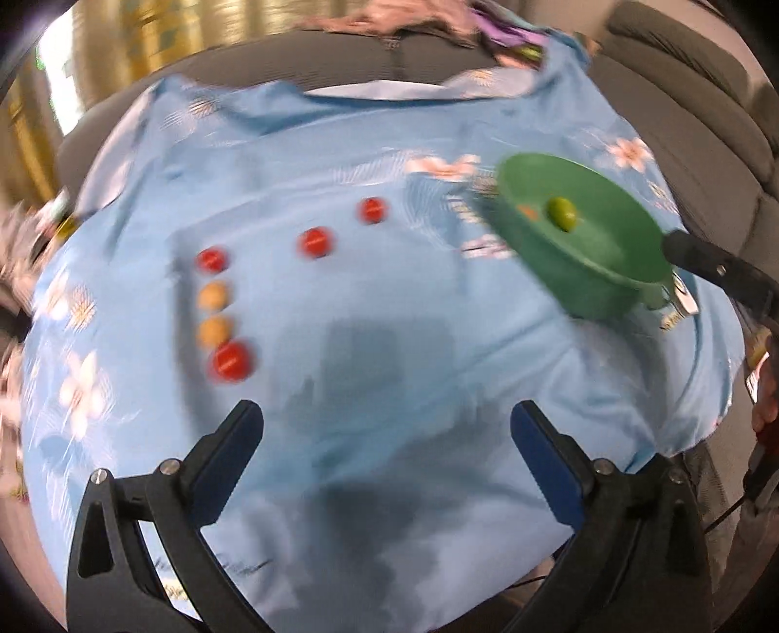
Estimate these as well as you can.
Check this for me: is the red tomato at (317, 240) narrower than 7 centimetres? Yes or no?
Yes
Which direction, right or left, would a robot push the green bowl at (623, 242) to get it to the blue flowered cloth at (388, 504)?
left
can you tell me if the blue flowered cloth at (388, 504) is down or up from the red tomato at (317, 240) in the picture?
down
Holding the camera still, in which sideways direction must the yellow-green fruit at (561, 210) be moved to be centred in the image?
left
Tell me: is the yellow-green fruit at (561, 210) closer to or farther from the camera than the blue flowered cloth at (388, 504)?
farther
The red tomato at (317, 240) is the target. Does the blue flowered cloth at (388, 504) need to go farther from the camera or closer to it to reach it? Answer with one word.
farther
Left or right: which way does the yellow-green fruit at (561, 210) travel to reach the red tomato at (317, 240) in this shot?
left
